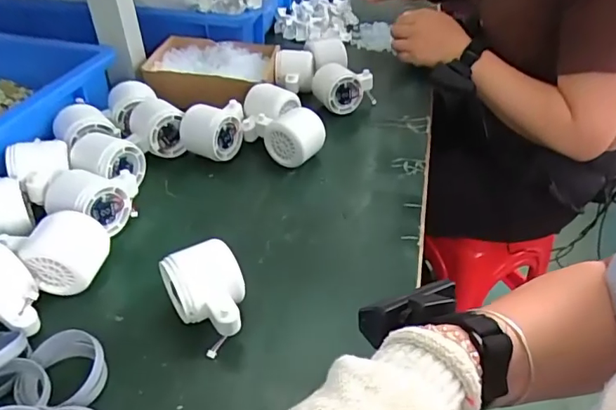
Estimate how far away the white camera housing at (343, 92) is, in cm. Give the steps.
Opposite edges: (311, 88), (372, 88)
True size: about 8.4 cm
Size in the image = 372 - 311 = 61 px
Focal length: about 500 px
Depth = focal length * true size / size in the image = 500 * 8.4 / 61 = 68.9 cm
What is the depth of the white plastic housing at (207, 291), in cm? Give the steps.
Opposite edges: (172, 253), (214, 358)
True size: about 9.2 cm
Size in the image = sqrt((214 - 172)^2 + (358 - 253)^2) = 113 px
Depth = focal length * true size / size in the image = 500 * 9.2 / 113 = 40.7 cm
